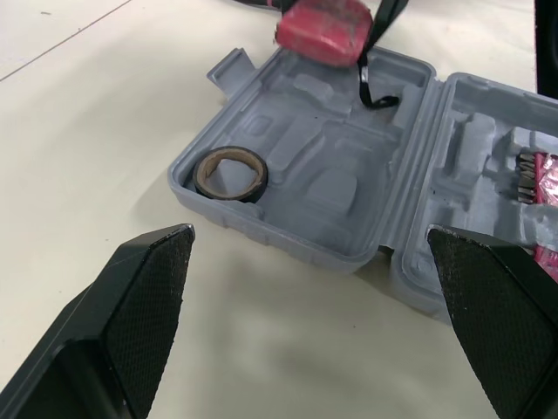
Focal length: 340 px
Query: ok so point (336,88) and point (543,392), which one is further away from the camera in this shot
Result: point (336,88)
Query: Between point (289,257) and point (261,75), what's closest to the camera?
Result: point (289,257)
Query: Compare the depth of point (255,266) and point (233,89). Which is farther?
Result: point (233,89)
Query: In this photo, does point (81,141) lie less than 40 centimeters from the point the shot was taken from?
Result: yes
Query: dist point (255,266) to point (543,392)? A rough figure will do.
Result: 14 centimeters
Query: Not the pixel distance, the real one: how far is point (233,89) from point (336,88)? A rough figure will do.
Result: 8 centimeters
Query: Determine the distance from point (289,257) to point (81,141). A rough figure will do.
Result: 17 centimeters
